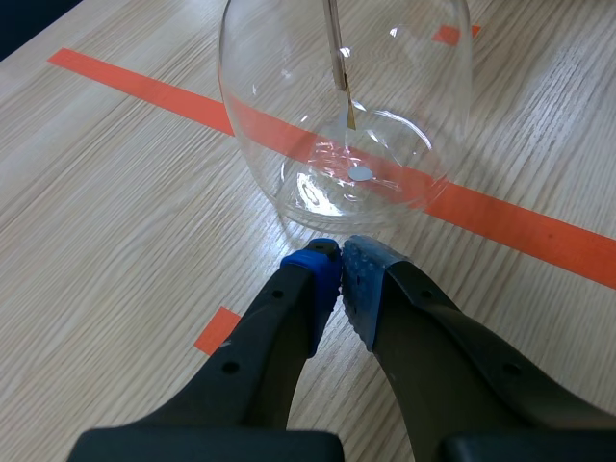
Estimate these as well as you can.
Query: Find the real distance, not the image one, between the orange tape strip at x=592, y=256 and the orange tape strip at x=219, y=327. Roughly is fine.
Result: About 6 inches
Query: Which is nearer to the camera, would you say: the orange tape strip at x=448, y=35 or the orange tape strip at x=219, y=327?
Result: The orange tape strip at x=219, y=327
